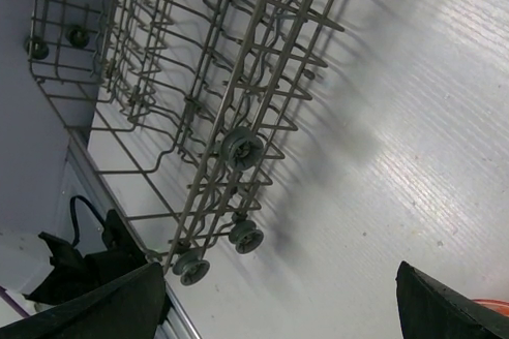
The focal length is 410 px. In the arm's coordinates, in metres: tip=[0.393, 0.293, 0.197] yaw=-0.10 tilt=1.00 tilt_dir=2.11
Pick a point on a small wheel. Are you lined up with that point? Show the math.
Small wheel: at (241, 148)
Going straight down, the gripper lands at: (464, 225)
Gap right in the picture ≈ -0.128 m
Gap up in the picture ≈ 0.053 m
Picture right, in the arm's axes = (cos(yaw), sin(yaw)) = (cos(-0.10), sin(-0.10)) = (0.995, -0.100)
Picture up, in the arm's axes = (-sin(yaw), cos(yaw)) = (0.100, 0.995)
Move = gap right * picture right + gap up * picture up = -0.128 * (0.995, -0.100) + 0.053 * (0.100, 0.995) = (-0.122, 0.066) m
New position = tip + move = (0.393, 0.293) + (-0.122, 0.066) = (0.271, 0.359) m
Distance to move = sqrt((-0.122)^2 + 0.066^2) = 0.139 m
Lined up (within 0.02 m)? 0.139 >= 0.02, so no
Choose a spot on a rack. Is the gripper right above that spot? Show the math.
Rack: at (191, 69)
Going straight down, the gripper lands at: (464, 225)
Gap right in the picture ≈ -0.311 m
Gap up in the picture ≈ 0.153 m
Picture right, in the arm's axes = (cos(yaw), sin(yaw)) = (cos(-0.10), sin(-0.10)) = (0.995, -0.100)
Picture up, in the arm's axes = (-sin(yaw), cos(yaw)) = (0.100, 0.995)
Move = gap right * picture right + gap up * picture up = -0.311 * (0.995, -0.100) + 0.153 * (0.100, 0.995) = (-0.294, 0.183) m
New position = tip + move = (0.393, 0.293) + (-0.294, 0.183) = (0.099, 0.476) m
Distance to move = sqrt((-0.294)^2 + 0.183^2) = 0.346 m
Lined up (within 0.02 m)? 0.346 >= 0.02, so no
